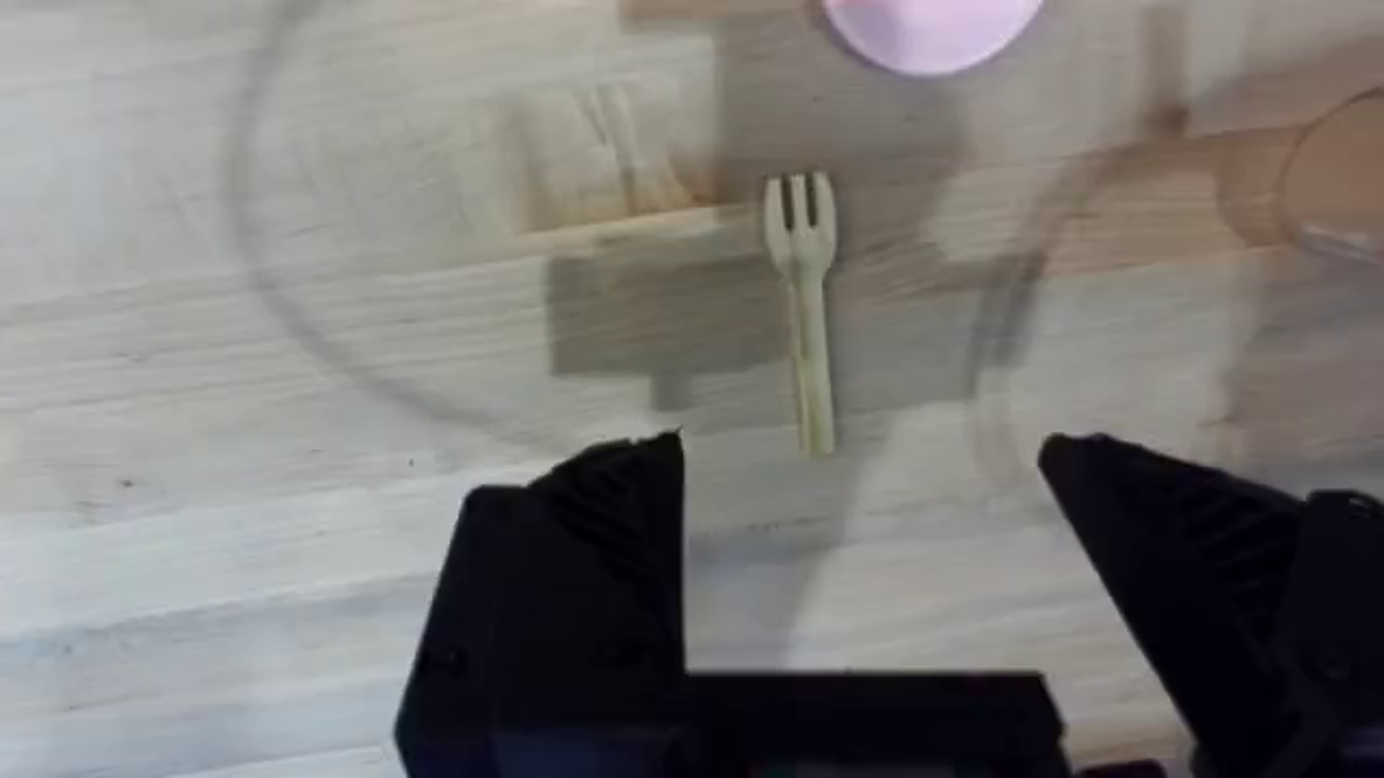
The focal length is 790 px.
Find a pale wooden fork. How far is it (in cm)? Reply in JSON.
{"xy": [805, 303], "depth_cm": 29.6}
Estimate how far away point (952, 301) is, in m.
0.302
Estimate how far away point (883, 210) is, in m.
0.287
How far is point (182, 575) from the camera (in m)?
0.325
